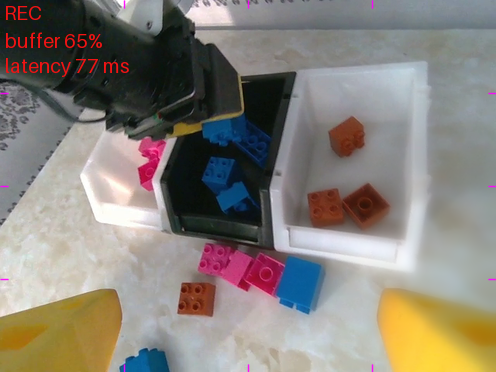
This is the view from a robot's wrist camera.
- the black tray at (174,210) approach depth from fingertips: 21.6cm.
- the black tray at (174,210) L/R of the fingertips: Left.
